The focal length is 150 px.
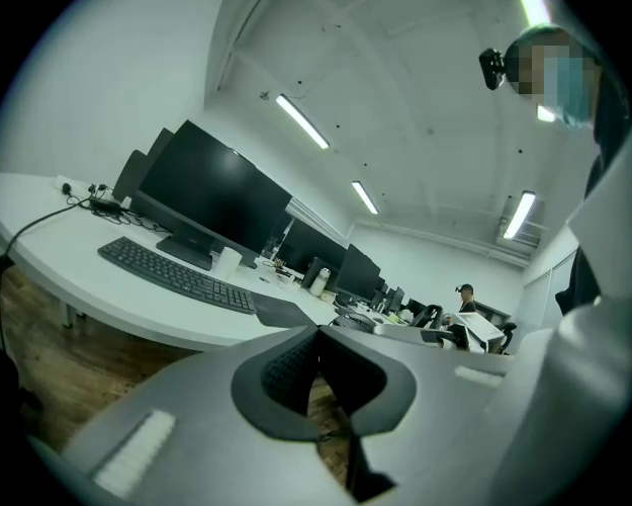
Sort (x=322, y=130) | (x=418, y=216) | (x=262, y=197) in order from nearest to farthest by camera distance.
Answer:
(x=262, y=197)
(x=322, y=130)
(x=418, y=216)

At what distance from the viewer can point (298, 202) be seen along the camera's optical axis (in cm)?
380.3

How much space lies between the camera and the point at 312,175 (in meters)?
3.933

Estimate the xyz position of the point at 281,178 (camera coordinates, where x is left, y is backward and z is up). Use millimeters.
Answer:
(836, -3423, 1804)

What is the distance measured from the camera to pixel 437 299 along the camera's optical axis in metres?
3.136

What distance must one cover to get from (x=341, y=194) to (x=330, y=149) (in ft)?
5.635

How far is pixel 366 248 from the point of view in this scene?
4.733m

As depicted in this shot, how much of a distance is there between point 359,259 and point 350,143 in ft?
9.728

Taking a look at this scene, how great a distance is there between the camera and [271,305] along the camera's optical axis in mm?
519

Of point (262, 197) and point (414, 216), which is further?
point (414, 216)

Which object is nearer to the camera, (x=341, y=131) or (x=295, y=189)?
(x=341, y=131)

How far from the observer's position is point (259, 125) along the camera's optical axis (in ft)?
9.031

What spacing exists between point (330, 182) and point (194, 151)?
439.9 centimetres

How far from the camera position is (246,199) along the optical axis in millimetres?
546

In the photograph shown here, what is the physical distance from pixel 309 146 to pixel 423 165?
2593 millimetres

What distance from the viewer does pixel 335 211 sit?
15.357 ft

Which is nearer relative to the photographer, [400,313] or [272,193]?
[272,193]

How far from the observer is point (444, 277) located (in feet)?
10.559

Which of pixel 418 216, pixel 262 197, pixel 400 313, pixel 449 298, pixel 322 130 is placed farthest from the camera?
pixel 418 216

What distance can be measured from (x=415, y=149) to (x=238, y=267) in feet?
10.886

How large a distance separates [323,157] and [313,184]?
791 millimetres

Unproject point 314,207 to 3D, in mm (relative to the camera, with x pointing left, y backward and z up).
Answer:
(30, -4184, 1271)

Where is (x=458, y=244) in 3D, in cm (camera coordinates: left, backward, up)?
(-382.1, -320.0, 21.0)
